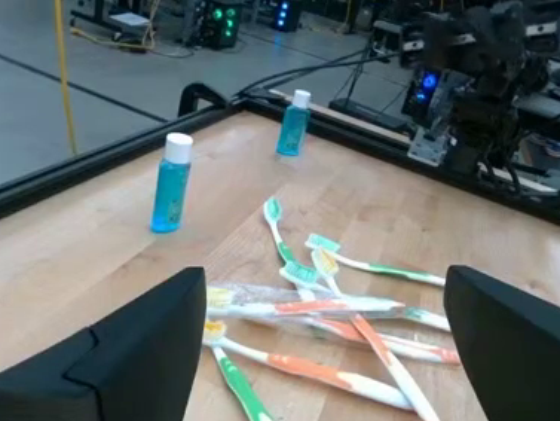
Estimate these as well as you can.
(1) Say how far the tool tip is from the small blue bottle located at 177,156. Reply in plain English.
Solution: Straight-line range from the fingertips to the small blue bottle located at 177,156: 12.8 inches.
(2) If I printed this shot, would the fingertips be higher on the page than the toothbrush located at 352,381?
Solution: Yes.
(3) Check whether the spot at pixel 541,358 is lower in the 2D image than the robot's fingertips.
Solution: Yes.
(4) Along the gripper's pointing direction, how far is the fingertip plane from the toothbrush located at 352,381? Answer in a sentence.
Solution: In the pointing direction, the distance still to close between the jaws and the toothbrush located at 352,381 is 6.7 inches.
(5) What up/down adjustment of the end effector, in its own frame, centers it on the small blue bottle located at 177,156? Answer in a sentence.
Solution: The TCP, moving up or down in the gripper's own frame to center on the small blue bottle located at 177,156, needs to go 2.0 inches down.
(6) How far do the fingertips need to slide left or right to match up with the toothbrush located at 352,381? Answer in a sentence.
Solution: Taken left-right from the claw, the toothbrush located at 352,381 is located 1.6 inches right.
